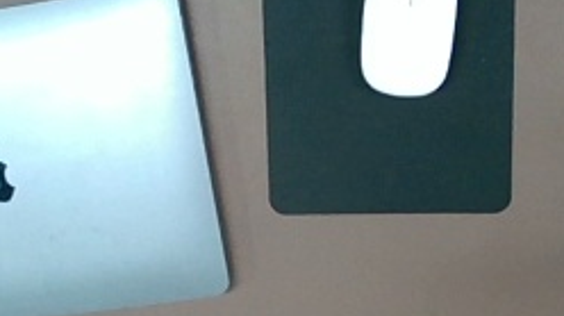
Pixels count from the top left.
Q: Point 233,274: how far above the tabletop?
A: approx. 0.0 inches
